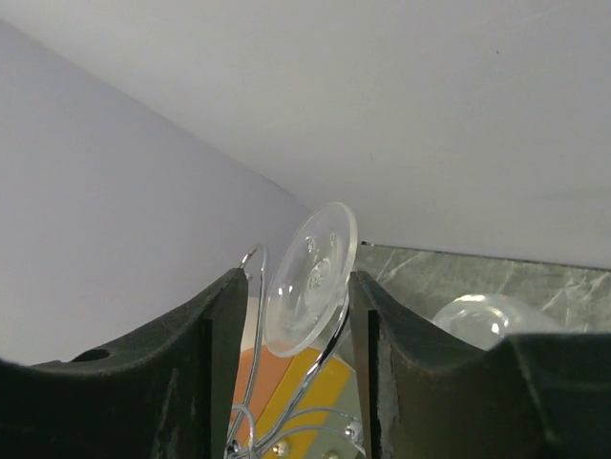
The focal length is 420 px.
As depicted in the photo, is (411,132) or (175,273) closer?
(411,132)

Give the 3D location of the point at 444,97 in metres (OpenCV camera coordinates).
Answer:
(0.103, -0.098, 0.303)

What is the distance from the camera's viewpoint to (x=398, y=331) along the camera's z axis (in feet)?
0.28

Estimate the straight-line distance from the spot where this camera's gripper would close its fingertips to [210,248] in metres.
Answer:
0.58

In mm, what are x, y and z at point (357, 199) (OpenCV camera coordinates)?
(73, -42, 579)

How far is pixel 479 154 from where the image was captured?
13.57 inches

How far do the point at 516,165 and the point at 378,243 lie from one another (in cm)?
41.2

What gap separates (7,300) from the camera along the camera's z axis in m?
0.58

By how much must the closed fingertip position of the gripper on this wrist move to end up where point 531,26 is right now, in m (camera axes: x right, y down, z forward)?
(0.125, -0.128, 0.070)

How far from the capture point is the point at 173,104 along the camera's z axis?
594mm

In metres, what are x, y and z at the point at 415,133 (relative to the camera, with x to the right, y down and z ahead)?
(0.097, -0.084, 0.361)

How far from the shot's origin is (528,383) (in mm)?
33

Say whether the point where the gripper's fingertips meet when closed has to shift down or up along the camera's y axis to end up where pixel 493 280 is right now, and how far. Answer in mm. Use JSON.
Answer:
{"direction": "down", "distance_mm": 46}

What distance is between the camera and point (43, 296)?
23.58 inches

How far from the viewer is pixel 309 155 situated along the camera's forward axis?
0.52 metres

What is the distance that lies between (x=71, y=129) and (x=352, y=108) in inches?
17.73

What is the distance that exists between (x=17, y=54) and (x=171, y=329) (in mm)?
660

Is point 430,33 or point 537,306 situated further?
point 537,306

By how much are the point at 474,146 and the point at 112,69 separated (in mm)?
484

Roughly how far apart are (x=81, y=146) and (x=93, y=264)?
17.5 centimetres

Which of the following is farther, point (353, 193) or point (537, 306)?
point (353, 193)

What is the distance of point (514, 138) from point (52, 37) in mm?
580

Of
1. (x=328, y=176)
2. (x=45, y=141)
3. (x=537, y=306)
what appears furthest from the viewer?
(x=45, y=141)

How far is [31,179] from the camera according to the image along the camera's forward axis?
23.07 inches

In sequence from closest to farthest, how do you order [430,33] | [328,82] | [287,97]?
[430,33]
[328,82]
[287,97]

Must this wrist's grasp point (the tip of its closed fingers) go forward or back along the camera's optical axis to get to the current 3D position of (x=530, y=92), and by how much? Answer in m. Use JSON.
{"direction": "forward", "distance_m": 0.111}

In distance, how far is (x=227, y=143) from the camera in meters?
0.65
